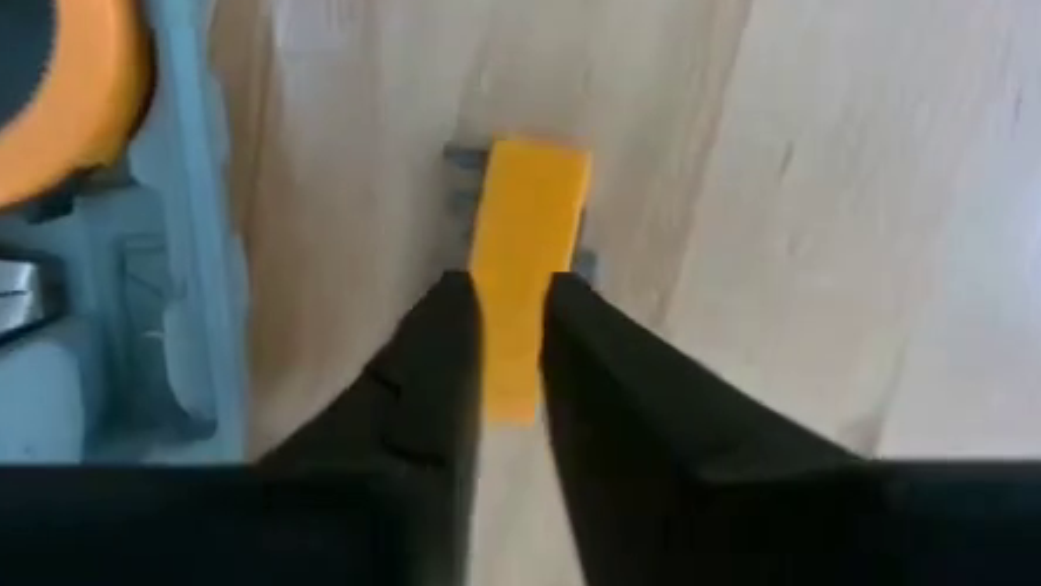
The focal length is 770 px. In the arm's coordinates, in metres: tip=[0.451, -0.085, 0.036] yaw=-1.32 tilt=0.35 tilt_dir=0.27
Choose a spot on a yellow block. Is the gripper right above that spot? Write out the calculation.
Yellow block: at (535, 188)
Going straight down, the gripper lands at: (517, 286)
Offset right in the image ≈ 0.003 m
Offset up in the image ≈ 0.018 m
Image right, in the arm's axes = (cos(yaw), sin(yaw)) = (cos(-1.32), sin(-1.32)) = (0.248, -0.969)
Image up, in the arm's axes = (-sin(yaw), cos(yaw)) = (0.969, 0.248)
Move = offset right × image right + offset up × image up = 0.003 × (0.248, -0.969) + 0.018 × (0.969, 0.248) = (0.018, 0.002) m
Goal = tip + move = (0.451, -0.085) + (0.018, 0.002) = (0.469, -0.083) m
Distance to move = √(0.018² + 0.002²) = 0.018 m
Lined up (within 0.02 m)? 0.018 < 0.02, so yes
